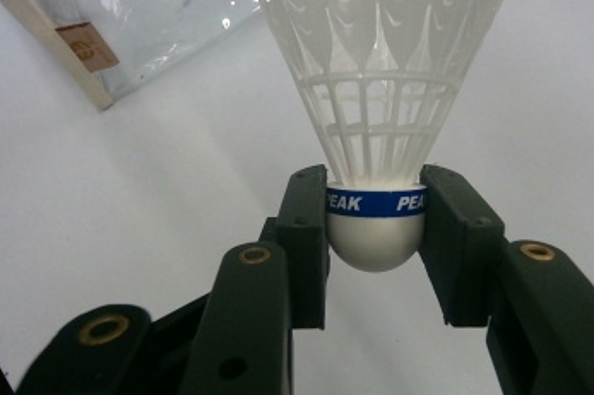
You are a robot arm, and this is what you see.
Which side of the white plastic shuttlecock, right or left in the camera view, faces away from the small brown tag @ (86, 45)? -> Right
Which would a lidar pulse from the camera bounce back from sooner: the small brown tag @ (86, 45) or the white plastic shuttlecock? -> The white plastic shuttlecock
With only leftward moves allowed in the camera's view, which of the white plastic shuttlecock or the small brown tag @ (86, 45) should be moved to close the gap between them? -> The white plastic shuttlecock
